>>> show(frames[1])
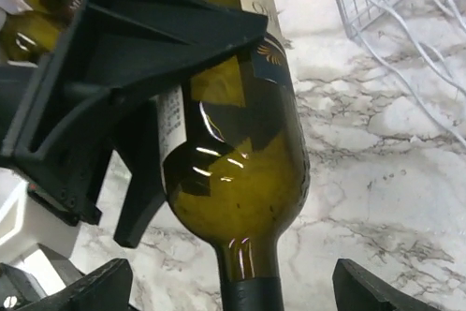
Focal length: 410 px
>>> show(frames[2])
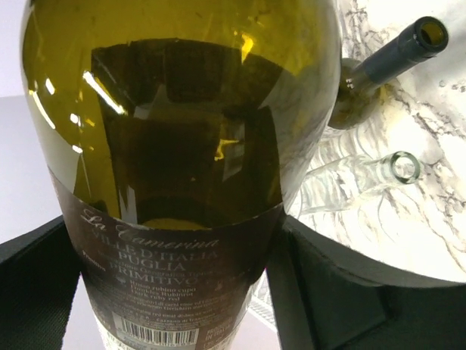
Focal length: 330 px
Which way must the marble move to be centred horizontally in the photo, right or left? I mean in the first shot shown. Left
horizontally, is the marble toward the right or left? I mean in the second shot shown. Right
